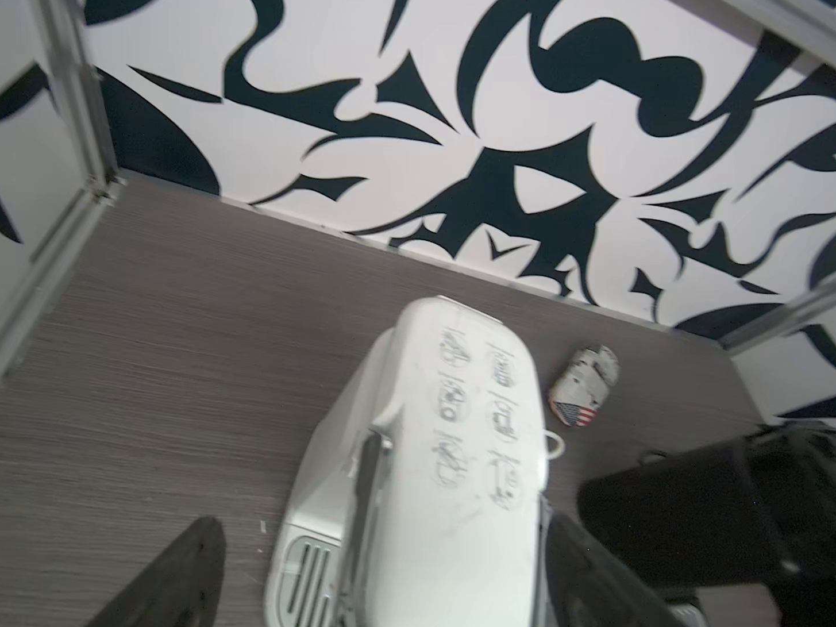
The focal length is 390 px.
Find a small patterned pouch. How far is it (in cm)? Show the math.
Pixel: (580, 387)
Opposite edges: (562, 370), (605, 399)
Size in pixels = sqrt((605 - 562)^2 + (399 - 370)^2) = 52 px
Physical size ≈ 6.9 cm
Depth = focal length * physical size / size in pixels = 390 * 6.9 / 52 = 51.8 cm
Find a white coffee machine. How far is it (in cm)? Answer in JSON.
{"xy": [446, 497], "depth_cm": 17.4}
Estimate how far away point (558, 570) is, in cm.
9.5
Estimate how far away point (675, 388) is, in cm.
66.2
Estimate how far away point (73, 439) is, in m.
0.340
